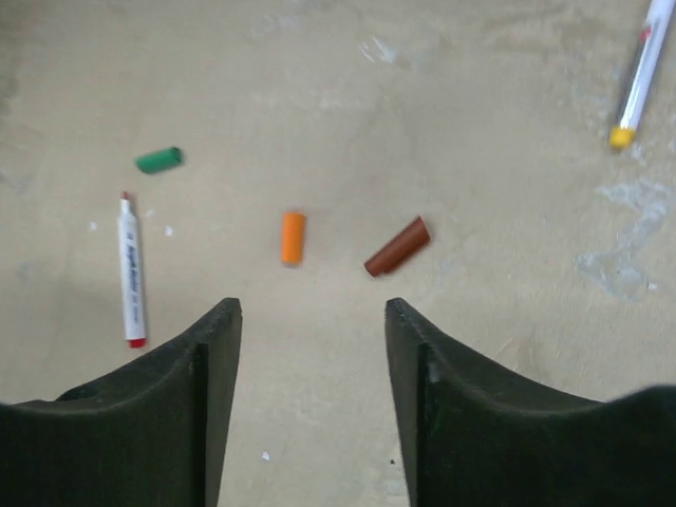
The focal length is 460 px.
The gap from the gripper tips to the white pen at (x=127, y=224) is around 0.222 m.
